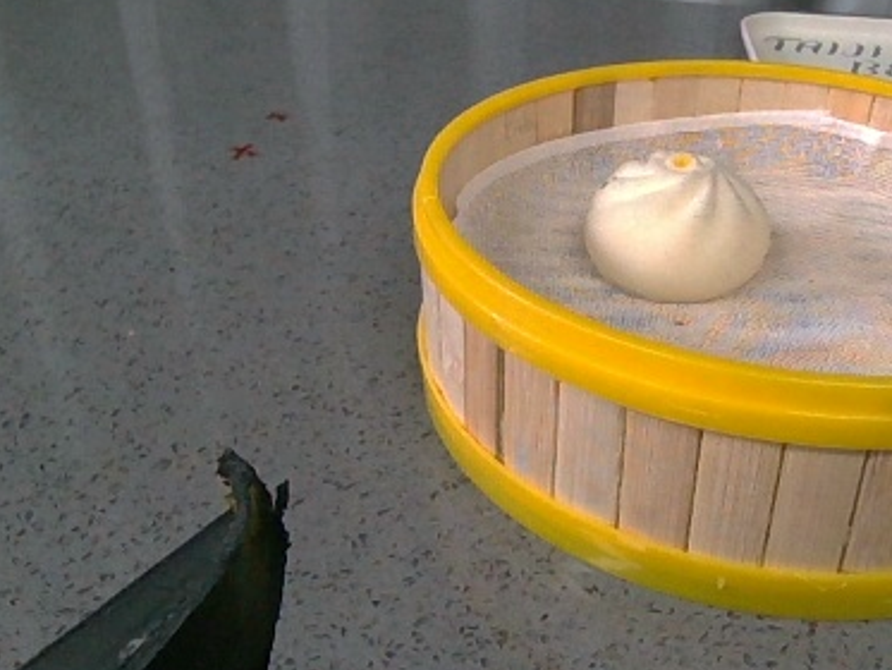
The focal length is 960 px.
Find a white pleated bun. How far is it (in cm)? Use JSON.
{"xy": [677, 230], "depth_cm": 28.0}
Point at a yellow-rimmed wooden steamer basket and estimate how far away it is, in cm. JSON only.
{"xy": [780, 460], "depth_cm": 20.3}
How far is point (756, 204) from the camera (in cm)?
29.6
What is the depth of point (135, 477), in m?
0.257
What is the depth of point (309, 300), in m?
0.336
